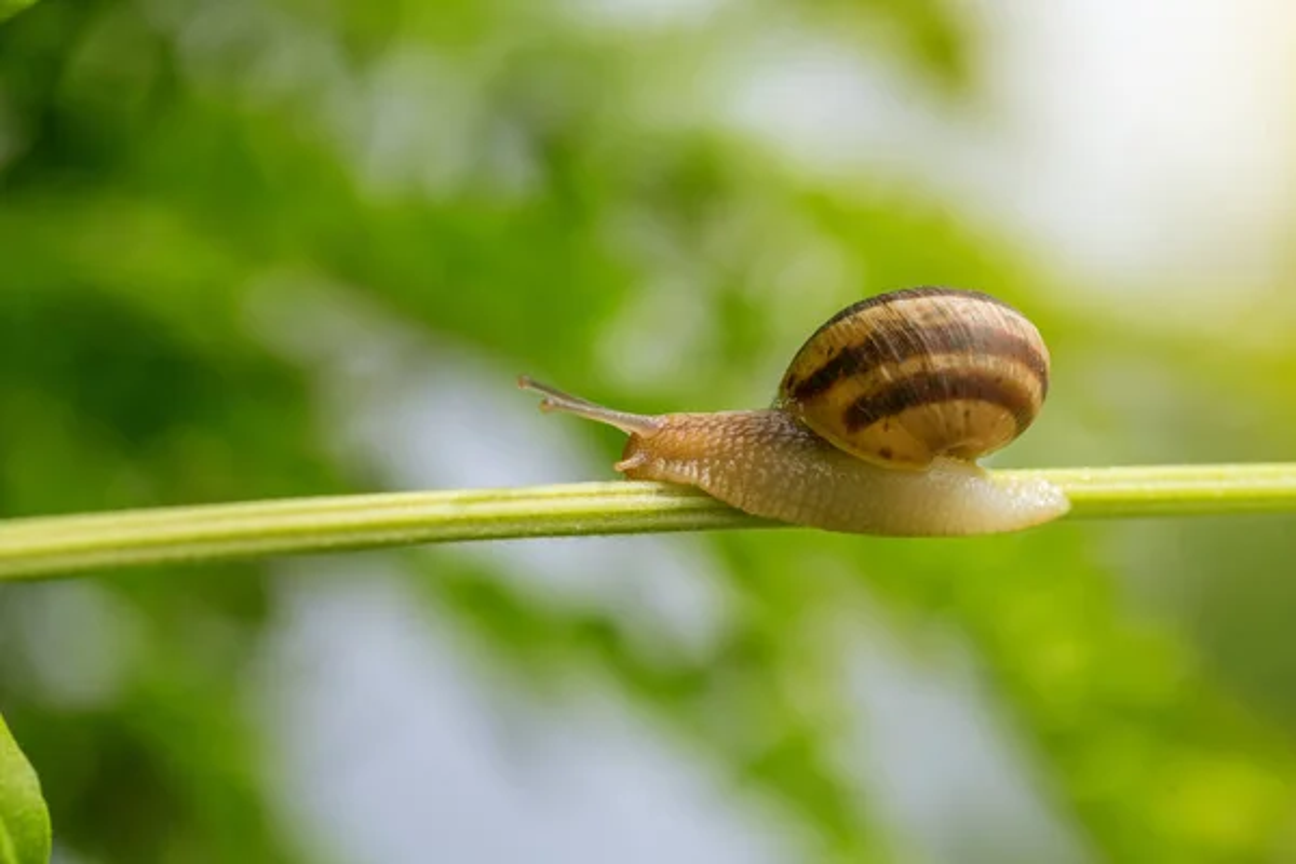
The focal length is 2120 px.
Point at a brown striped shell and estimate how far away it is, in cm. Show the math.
Position in the image: (919, 376)
Edge pixels: (780, 389), (1046, 366)
Size in pixels = sqrt((1046 - 780)^2 + (389 - 366)^2) = 267 px
Physical size: about 2.0 cm
Distance = focal length * physical size / size in pixels = 2120 * 2.0 / 267 = 15.9 cm
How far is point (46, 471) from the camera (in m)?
0.188
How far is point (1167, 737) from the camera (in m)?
0.199
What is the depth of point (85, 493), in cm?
19.0
